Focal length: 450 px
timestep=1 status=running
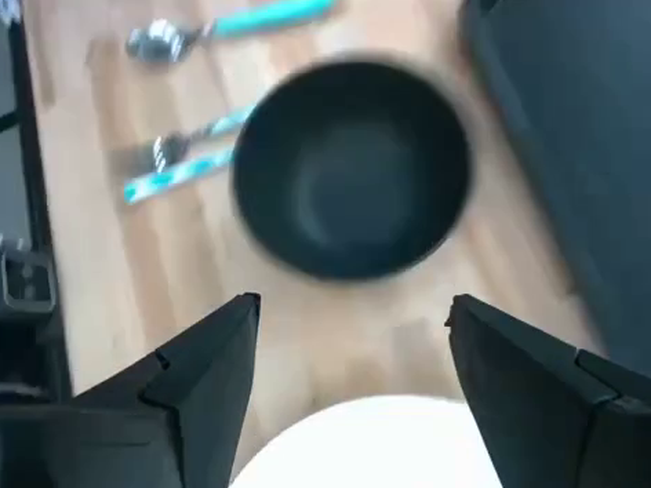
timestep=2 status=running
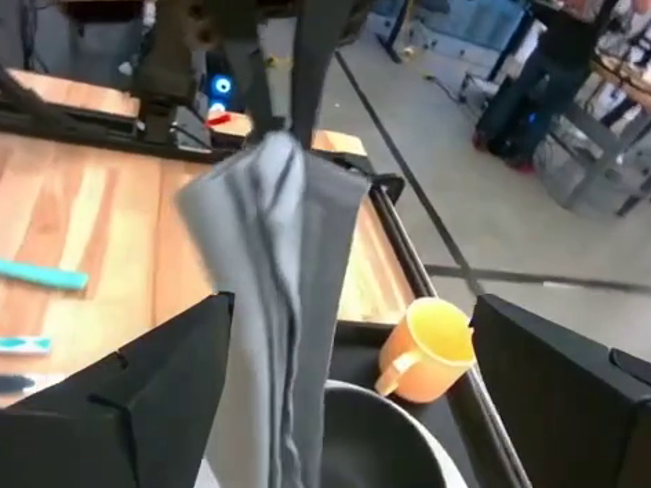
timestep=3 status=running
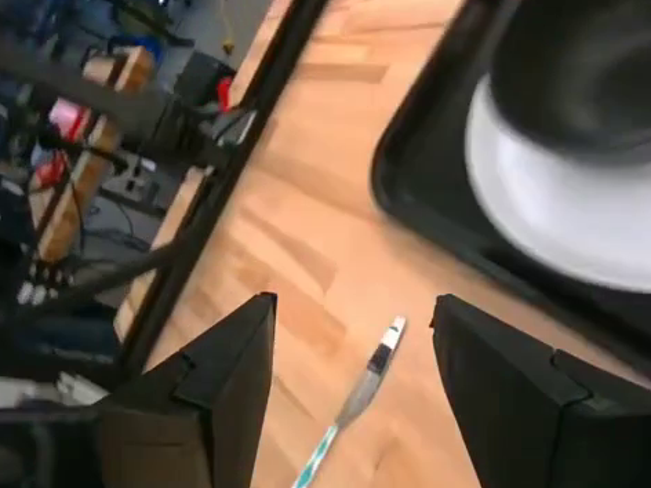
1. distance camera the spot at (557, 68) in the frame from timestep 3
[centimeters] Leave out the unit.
29.8
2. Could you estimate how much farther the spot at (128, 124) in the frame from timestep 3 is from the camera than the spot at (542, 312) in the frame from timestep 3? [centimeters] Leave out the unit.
27.8
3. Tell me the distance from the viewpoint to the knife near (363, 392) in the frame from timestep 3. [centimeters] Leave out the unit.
37.7
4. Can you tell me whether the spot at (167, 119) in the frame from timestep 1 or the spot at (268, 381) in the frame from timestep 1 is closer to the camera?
spot at (268, 381) in the frame from timestep 1
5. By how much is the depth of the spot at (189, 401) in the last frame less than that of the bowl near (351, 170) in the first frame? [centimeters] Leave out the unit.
27.1
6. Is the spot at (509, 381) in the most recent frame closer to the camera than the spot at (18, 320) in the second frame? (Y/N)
Y.
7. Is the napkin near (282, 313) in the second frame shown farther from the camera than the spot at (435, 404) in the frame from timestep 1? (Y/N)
N.
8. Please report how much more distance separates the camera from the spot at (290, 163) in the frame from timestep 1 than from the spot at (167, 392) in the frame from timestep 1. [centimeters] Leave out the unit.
26.1
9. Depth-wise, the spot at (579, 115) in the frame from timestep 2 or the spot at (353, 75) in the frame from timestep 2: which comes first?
spot at (579, 115) in the frame from timestep 2
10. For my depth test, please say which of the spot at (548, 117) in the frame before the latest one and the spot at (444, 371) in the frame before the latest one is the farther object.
spot at (548, 117) in the frame before the latest one
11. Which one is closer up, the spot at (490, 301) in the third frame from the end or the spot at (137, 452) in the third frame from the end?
spot at (137, 452) in the third frame from the end
